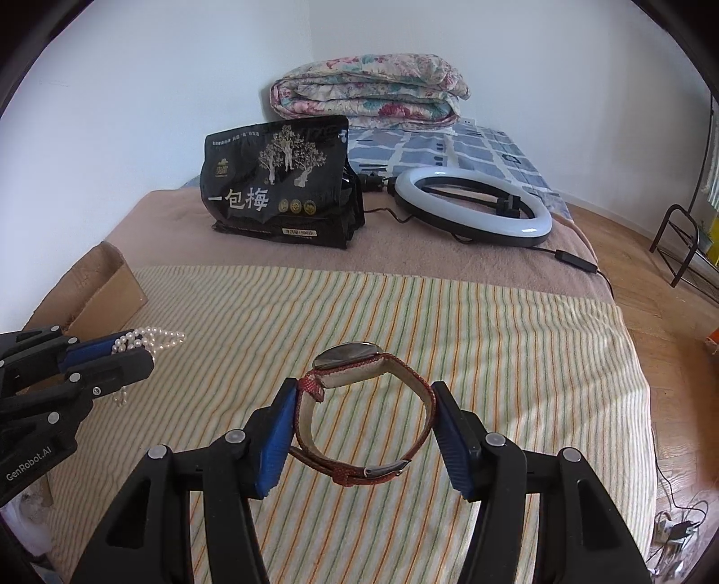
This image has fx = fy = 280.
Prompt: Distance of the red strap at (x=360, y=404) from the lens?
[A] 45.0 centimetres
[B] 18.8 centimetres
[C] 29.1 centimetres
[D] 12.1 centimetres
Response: B

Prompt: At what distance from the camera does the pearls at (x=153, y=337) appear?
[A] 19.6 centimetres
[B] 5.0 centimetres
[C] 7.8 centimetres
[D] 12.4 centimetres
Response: D

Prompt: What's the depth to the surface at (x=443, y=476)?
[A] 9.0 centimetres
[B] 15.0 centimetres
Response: B

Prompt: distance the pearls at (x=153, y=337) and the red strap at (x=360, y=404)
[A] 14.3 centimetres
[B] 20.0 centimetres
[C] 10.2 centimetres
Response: A

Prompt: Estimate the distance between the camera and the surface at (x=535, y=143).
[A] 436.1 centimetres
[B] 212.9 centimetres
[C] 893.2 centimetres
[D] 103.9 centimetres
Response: D

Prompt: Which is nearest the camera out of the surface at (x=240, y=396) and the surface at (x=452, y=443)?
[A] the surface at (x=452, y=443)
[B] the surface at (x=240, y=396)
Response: A

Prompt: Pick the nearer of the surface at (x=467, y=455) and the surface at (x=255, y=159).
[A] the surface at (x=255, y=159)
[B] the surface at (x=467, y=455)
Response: B

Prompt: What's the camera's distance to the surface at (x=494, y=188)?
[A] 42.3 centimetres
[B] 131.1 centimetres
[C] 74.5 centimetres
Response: A

